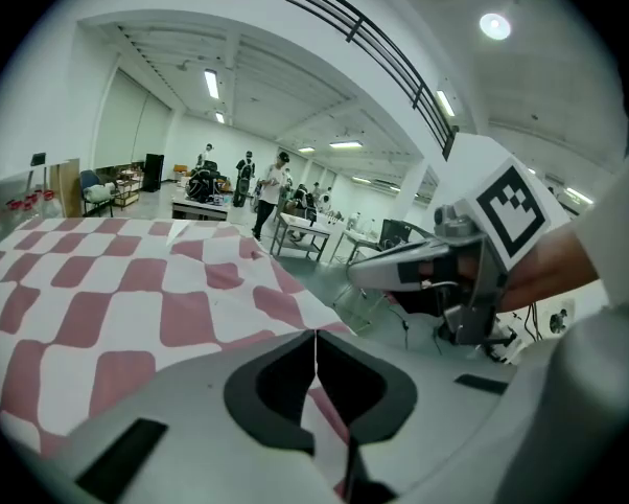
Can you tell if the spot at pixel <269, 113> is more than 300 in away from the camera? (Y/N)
N
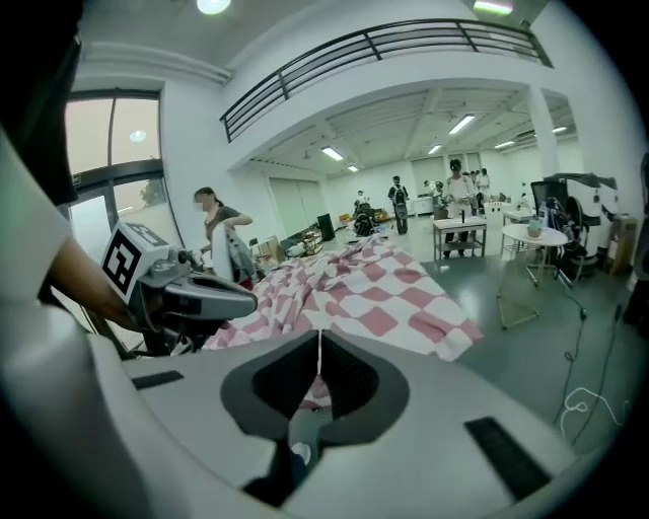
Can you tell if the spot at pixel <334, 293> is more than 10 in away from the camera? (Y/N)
Y
